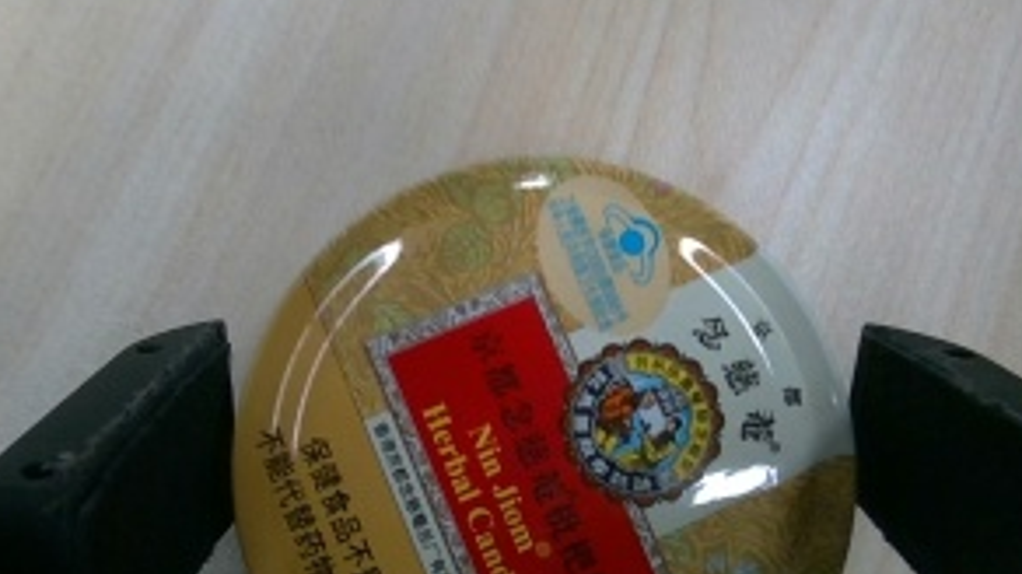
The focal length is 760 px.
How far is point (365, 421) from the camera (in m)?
0.084
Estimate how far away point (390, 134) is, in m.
0.114
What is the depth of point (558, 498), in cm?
8.4
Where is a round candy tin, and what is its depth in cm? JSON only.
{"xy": [547, 463], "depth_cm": 8.5}
